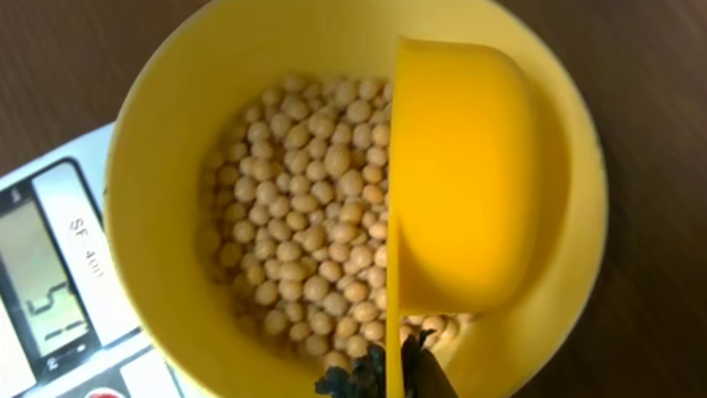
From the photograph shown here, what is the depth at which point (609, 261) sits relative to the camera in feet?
0.668

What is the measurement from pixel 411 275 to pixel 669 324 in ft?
0.520

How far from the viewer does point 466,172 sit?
9.3 cm

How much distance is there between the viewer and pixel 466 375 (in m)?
0.125

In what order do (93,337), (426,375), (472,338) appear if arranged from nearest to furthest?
(426,375) < (472,338) < (93,337)

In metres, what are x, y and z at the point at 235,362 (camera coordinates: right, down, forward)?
(-0.029, 0.041, 0.130)

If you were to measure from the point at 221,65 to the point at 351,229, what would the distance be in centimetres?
5.9

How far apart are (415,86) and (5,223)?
15.9 centimetres

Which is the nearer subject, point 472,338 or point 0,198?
point 472,338

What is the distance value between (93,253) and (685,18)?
10.86 inches

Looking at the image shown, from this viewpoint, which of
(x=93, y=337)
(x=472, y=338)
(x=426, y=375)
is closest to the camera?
(x=426, y=375)

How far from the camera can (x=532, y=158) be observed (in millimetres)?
97

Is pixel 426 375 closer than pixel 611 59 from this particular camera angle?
Yes

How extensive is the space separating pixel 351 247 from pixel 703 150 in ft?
0.573

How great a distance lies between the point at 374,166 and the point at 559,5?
0.145 metres

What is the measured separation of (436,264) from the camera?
3.75 inches

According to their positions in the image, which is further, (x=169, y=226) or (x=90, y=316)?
(x=90, y=316)

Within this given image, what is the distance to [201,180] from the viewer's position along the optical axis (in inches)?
6.11

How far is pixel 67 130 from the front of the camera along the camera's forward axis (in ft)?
0.693

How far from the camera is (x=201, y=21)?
134 millimetres

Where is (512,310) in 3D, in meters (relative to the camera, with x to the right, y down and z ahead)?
(0.042, 0.029, 0.131)

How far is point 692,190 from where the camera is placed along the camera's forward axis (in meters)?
0.214

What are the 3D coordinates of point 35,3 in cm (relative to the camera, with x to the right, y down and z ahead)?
(-13.5, -8.3, 22.7)
